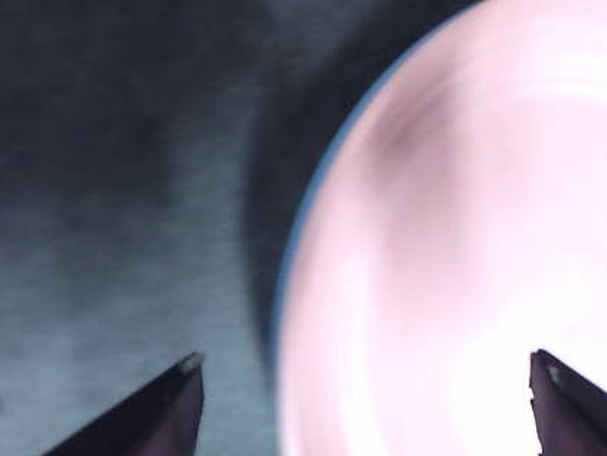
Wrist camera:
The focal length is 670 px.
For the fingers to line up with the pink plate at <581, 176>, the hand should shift 6.6 centimetres to the right.
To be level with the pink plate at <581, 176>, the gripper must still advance 9.6 centimetres.
